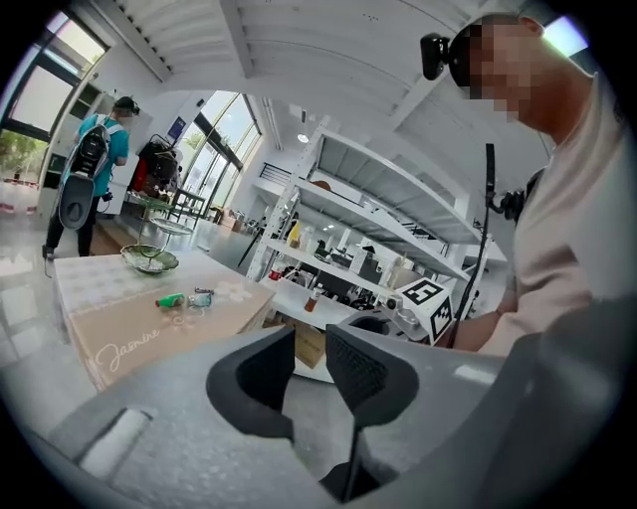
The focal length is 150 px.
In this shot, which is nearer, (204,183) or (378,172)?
(378,172)

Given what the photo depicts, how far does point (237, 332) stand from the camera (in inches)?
16.23

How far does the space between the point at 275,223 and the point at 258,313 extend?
1.762 ft

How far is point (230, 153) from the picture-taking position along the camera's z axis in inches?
167.02

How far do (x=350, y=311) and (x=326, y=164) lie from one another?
58.01 inches

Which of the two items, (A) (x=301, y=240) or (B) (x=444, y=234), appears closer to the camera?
(A) (x=301, y=240)

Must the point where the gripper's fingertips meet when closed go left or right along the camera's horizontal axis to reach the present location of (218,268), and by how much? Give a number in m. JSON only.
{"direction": "left", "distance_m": 0.562}

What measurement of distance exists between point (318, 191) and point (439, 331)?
0.88 meters

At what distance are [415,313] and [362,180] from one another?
142.0 centimetres

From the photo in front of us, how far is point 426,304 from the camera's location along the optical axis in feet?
0.58

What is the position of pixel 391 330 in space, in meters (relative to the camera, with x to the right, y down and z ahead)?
(0.112, 0.115, 0.192)

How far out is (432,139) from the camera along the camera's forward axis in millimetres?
1347

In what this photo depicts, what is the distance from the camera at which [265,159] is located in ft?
19.63

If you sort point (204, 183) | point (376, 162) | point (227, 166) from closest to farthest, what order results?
point (376, 162) → point (204, 183) → point (227, 166)

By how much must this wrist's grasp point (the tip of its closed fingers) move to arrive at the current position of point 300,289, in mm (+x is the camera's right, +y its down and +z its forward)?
(-153, 310, 1320)

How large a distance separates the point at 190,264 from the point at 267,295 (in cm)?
43.7

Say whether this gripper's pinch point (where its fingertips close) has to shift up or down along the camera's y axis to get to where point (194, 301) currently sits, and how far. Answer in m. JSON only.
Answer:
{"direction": "down", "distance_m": 0.113}

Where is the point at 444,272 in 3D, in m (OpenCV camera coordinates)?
(1.396, 0.222, 1.327)

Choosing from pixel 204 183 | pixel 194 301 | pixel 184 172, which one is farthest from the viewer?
pixel 204 183

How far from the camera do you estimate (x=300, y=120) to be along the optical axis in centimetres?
442.3

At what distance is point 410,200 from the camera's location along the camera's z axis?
1233 millimetres

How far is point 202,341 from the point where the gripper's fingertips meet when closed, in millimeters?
408

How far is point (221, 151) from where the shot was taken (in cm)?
381.8

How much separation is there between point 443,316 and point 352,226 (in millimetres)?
1370

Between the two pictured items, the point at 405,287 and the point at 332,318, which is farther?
the point at 332,318

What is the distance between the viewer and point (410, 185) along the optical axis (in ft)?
3.35

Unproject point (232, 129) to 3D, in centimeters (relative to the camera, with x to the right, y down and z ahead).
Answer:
(-266.0, -396.8, 369.2)
